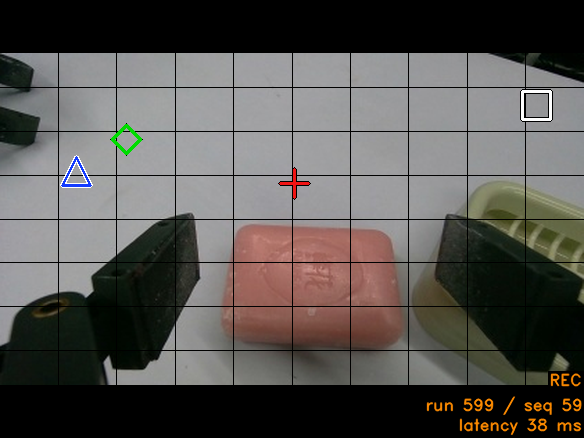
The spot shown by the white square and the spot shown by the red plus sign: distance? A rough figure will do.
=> About 22 cm.
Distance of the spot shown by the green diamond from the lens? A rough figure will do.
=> About 23 cm.
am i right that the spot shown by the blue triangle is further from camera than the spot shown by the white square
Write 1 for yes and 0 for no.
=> 0
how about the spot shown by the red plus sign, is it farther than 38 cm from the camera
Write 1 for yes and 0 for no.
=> 0
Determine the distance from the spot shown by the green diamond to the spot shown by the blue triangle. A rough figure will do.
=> About 4 cm.
